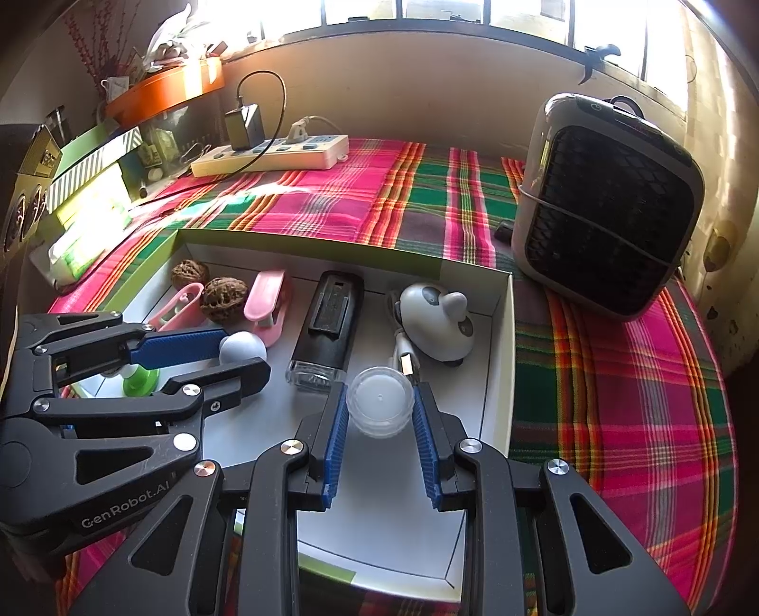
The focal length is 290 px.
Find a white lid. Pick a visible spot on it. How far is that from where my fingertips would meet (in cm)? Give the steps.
Where the fingertips would meet: at (379, 398), depth ≈ 12.9 cm
White lid: at (379, 401), depth ≈ 11.1 cm
Forward = object depth - fingertip depth = 11.1 - 12.9 = -1.8 cm
Right of the fingertips ≈ 0.0 cm
Down from the fingertips ≈ -0.4 cm
Total distance = sqrt(forward^2 + right^2 + down^2) = sqrt((-1.8)^2 + 0.0^2 + (-0.4)^2) = 1.8 cm
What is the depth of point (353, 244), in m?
0.156
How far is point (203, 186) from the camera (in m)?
0.335
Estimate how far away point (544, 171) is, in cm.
12.9
